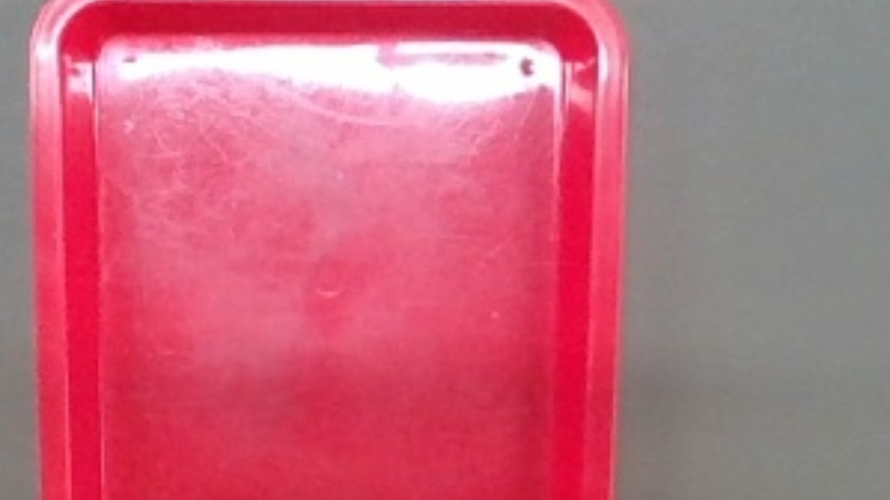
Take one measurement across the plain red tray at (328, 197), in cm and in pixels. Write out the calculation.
Physical size ~ 26.1 cm
Edges: (40, 333), (614, 333)
Size in pixels = 614 - 40 = 574 px
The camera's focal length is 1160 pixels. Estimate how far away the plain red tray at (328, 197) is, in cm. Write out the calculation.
Distance = focal length * physical size / size in pixels = 1160 * 26.1 / 574 = 52.7 cm
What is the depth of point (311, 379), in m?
0.56
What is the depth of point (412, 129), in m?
0.54
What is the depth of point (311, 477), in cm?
56.1
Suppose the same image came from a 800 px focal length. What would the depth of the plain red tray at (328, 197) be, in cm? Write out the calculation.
Distance = focal length * physical size / size in pixels = 800 * 26.1 / 574 = 36.4 cm
